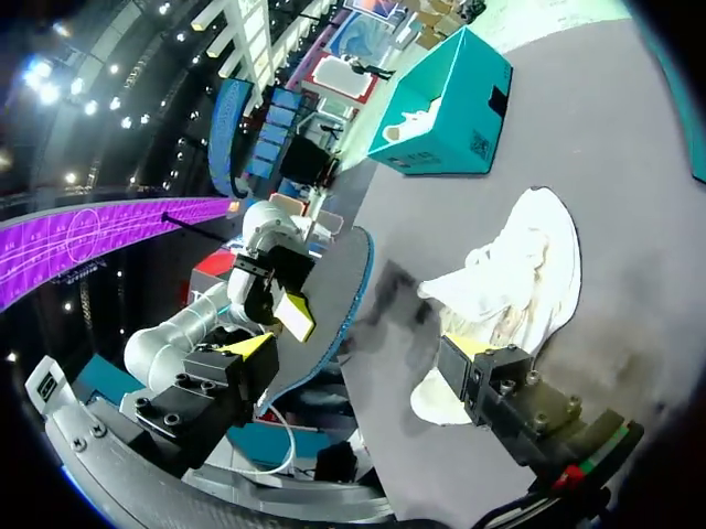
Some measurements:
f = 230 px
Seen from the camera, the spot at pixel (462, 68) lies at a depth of 28.3 cm.
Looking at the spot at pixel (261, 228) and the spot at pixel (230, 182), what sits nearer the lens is the spot at pixel (261, 228).
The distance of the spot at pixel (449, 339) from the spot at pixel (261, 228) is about 30.1 cm.
